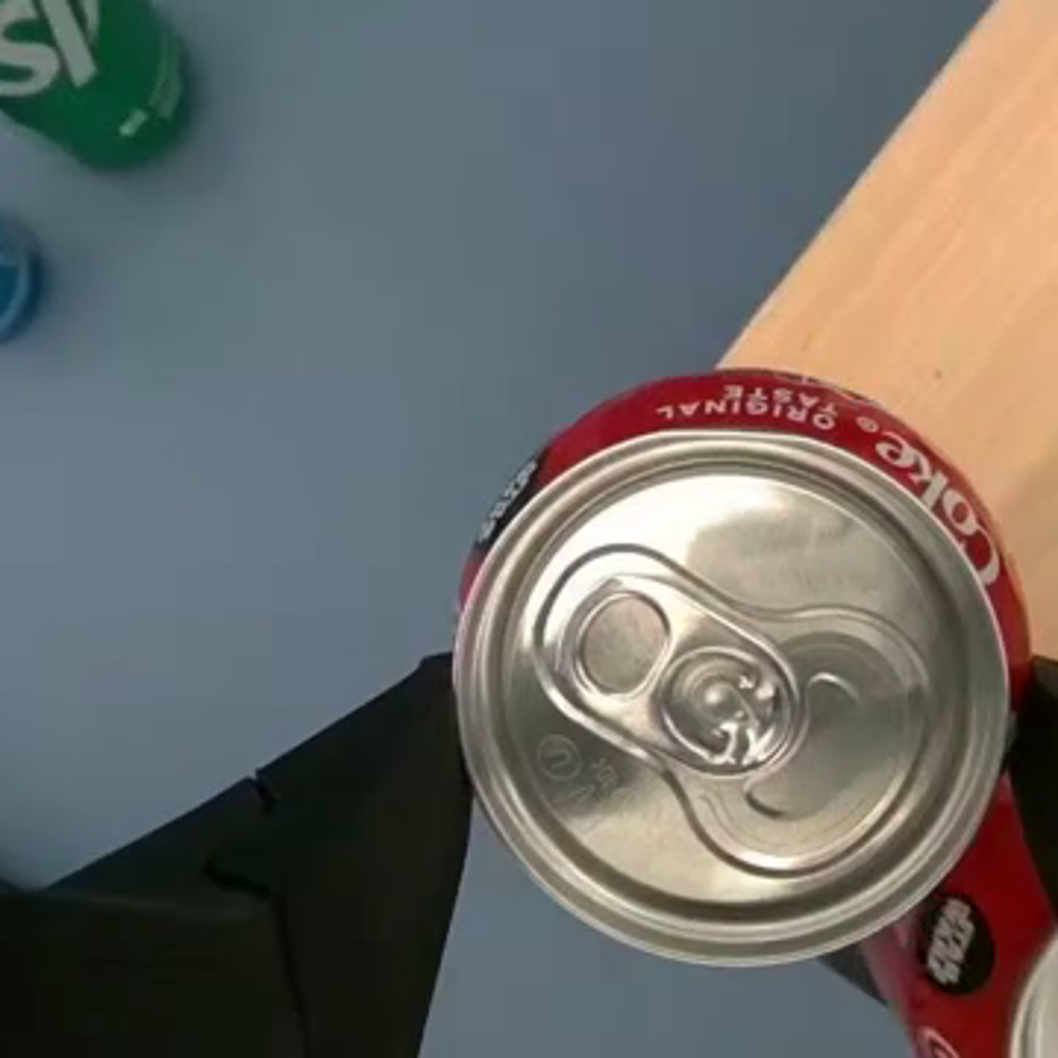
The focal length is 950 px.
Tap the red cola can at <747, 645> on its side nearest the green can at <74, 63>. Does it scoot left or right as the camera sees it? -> right
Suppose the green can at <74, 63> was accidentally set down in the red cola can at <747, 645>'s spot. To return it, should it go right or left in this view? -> left
